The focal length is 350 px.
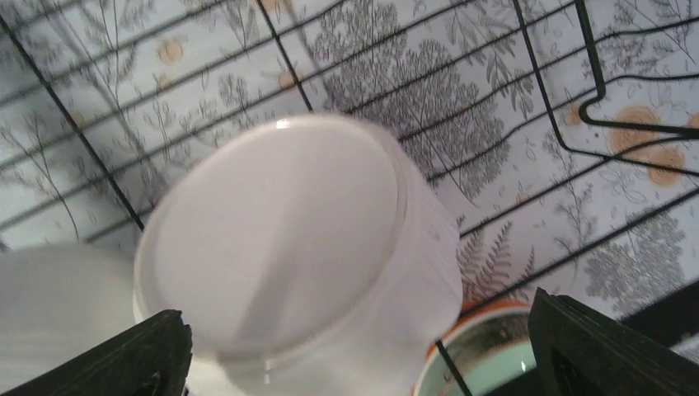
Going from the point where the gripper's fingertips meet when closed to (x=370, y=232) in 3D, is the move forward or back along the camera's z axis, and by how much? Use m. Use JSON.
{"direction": "forward", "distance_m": 0.022}

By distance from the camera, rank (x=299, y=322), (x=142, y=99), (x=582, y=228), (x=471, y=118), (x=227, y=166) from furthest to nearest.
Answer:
1. (x=582, y=228)
2. (x=471, y=118)
3. (x=142, y=99)
4. (x=227, y=166)
5. (x=299, y=322)

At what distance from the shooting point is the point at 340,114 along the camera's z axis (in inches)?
8.76

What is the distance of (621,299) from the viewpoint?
0.938 feet

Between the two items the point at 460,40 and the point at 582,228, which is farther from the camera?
the point at 582,228

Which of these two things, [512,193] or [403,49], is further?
[512,193]

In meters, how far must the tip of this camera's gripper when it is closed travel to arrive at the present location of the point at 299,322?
0.021

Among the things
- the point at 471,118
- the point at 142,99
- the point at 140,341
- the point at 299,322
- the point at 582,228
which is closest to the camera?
the point at 140,341

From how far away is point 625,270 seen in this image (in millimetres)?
280

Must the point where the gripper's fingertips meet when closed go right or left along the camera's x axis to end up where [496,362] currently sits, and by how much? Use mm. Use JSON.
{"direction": "right", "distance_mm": 73}

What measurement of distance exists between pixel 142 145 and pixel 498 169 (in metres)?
0.231

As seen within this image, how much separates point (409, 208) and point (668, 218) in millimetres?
279

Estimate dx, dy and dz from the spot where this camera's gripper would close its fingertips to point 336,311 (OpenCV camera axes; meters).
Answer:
(-0.006, -0.001, 0.009)

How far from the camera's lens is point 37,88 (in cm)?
19.6

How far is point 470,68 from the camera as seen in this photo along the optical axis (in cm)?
22.8

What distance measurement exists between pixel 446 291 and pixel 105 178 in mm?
206

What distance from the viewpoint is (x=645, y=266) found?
282 millimetres

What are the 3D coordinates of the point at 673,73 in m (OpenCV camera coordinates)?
(0.229, -0.090, 0.249)

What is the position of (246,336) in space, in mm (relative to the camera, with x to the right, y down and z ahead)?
(-33, 42, 110)

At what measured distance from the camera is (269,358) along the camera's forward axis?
10.2cm

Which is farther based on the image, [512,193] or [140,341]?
[512,193]

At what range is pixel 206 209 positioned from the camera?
0.490 feet

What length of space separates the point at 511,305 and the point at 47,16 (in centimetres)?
30.7

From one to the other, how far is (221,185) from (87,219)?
121 millimetres

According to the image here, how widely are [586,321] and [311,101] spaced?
0.184 meters

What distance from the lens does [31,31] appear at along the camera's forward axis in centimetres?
19.0

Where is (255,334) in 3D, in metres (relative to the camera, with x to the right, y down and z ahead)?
(-0.030, 0.041, 0.109)
